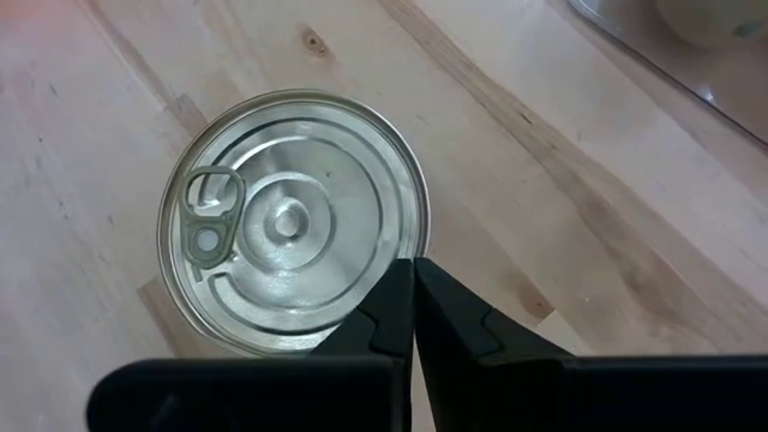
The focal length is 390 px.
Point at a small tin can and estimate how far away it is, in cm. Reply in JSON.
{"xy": [294, 208], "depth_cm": 13.1}
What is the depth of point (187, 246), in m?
0.124
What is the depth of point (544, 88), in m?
0.165
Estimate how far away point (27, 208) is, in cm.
17.8
